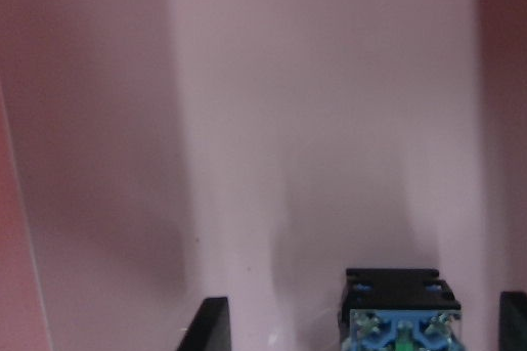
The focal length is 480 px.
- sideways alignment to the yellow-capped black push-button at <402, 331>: right by 1.0 cm
